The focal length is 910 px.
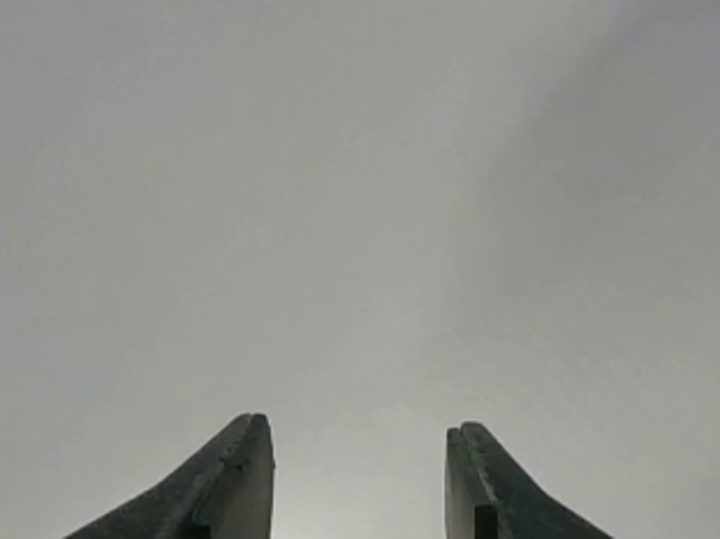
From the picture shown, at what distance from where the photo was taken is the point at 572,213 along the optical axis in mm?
262

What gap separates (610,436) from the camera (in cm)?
24.3

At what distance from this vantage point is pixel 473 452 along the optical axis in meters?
0.12

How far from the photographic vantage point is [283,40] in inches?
12.42

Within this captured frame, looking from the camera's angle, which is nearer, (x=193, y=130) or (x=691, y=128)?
(x=691, y=128)

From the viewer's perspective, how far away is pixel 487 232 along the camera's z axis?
0.889ft

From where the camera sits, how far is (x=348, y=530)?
0.871ft

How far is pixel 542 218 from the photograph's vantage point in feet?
0.87

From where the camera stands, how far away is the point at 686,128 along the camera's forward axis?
0.26 metres

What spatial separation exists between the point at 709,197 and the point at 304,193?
0.409 ft

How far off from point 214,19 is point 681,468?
0.714 ft

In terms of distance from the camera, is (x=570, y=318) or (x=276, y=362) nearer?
(x=570, y=318)

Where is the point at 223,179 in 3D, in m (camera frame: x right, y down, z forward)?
(-0.046, -0.030, 0.312)

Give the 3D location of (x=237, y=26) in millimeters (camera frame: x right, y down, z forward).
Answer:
(-42, -84, 325)

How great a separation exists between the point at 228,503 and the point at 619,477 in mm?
154

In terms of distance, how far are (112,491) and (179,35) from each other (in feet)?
0.53

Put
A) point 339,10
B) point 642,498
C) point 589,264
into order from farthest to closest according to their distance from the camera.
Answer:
1. point 339,10
2. point 589,264
3. point 642,498

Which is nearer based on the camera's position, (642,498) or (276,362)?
(642,498)

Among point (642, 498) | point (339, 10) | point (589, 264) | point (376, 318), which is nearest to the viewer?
point (642, 498)

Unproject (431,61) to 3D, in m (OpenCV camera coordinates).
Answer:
(0.023, -0.065, 0.292)

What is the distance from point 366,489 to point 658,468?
0.275 ft

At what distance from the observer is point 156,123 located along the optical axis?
32.9 centimetres

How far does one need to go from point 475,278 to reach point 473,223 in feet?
0.06
